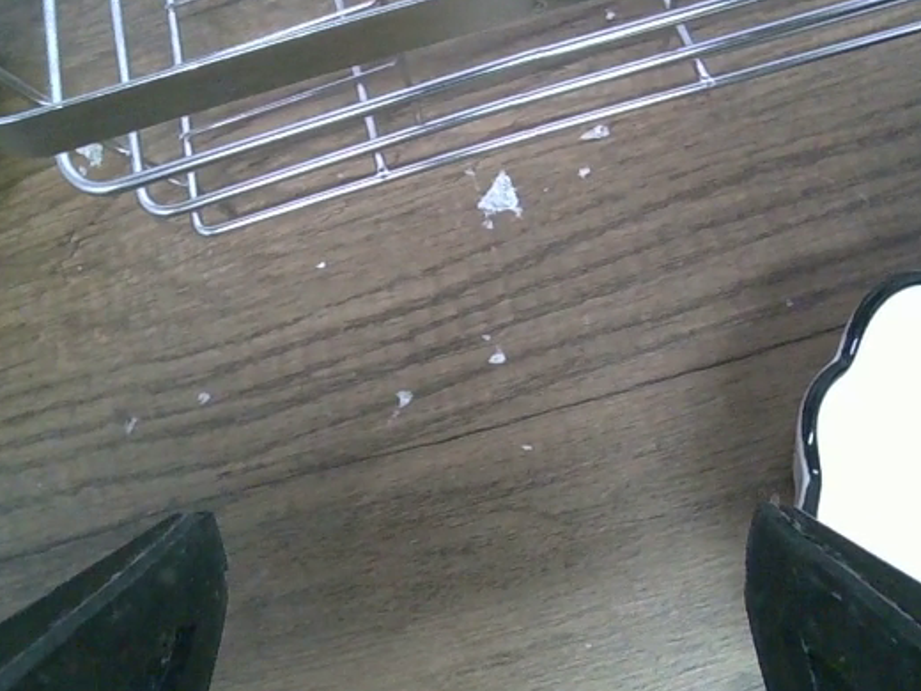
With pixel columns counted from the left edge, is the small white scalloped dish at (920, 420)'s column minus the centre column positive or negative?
Positive
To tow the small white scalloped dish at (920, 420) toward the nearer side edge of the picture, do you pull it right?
Yes
